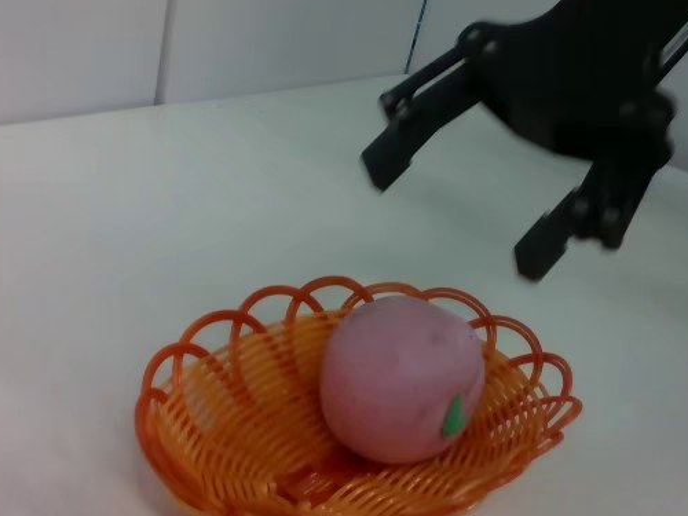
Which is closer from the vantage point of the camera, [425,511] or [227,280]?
[425,511]

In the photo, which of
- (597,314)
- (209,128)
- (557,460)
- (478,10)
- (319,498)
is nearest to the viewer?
(319,498)

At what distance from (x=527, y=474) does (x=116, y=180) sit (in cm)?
29.4

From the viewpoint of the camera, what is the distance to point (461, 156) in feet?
2.258

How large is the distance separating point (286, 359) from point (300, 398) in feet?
0.052

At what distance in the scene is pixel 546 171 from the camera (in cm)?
70.3

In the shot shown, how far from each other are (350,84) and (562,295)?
0.410 metres

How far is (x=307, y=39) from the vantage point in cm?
73.9

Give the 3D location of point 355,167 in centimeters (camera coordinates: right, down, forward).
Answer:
(0.8, -6.6, 60.8)

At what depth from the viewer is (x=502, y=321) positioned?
0.354 m

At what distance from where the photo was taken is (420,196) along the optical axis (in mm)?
581

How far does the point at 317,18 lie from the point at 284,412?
0.500m

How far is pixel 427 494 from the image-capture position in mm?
286

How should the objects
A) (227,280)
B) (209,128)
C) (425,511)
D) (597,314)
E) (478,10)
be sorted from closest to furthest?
(425,511)
(227,280)
(597,314)
(209,128)
(478,10)

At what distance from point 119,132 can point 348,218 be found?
0.566ft

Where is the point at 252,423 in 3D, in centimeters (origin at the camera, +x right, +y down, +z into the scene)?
(-3.3, 6.0, 30.3)

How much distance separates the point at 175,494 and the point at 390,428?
0.269 ft

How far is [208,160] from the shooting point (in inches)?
21.94

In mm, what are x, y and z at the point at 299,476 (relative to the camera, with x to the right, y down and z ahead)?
(-16, 77, 292)

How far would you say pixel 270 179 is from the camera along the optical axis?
550mm

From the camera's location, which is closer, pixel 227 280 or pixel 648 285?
pixel 227 280

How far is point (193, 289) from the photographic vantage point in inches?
15.61

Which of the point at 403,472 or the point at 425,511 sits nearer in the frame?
the point at 425,511
